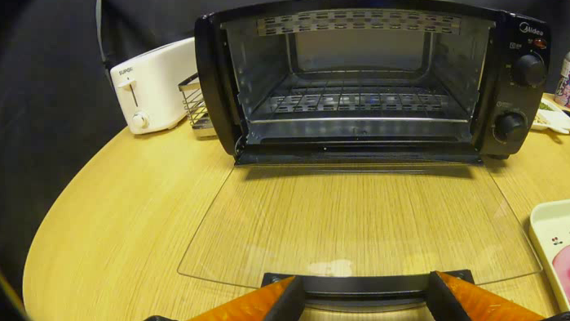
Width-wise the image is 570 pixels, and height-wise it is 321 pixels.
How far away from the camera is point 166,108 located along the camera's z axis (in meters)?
0.401

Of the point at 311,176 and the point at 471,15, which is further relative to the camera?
the point at 311,176

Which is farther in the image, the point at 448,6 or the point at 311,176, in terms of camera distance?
the point at 311,176

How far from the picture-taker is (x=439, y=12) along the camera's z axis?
149mm

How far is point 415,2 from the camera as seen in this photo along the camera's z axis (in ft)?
0.486

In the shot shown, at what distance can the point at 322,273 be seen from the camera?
0.170m

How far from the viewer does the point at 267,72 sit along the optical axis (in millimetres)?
308

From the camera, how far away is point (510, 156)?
218mm

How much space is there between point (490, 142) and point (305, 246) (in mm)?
209

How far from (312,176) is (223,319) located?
0.609ft

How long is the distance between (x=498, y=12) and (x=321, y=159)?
0.746 feet

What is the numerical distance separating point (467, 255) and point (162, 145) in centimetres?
42.2

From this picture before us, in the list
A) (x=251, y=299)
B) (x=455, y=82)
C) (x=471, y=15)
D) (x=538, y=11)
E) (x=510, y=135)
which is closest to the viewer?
(x=251, y=299)

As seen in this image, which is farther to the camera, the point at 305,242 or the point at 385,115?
the point at 385,115

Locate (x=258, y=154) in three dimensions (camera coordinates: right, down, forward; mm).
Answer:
(-28, -7, 265)

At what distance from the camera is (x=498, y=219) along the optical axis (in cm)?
16.1

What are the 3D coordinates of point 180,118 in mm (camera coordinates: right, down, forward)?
(-190, -81, 432)

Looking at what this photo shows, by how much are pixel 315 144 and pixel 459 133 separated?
0.144 m

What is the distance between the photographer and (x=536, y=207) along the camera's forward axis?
13.9cm

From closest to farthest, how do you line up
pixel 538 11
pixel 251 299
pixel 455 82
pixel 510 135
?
pixel 251 299 → pixel 510 135 → pixel 455 82 → pixel 538 11

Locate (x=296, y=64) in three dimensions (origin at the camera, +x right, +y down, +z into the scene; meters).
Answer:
(0.010, -0.179, 0.409)

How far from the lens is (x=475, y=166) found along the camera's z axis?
218mm

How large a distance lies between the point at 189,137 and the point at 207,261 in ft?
0.802
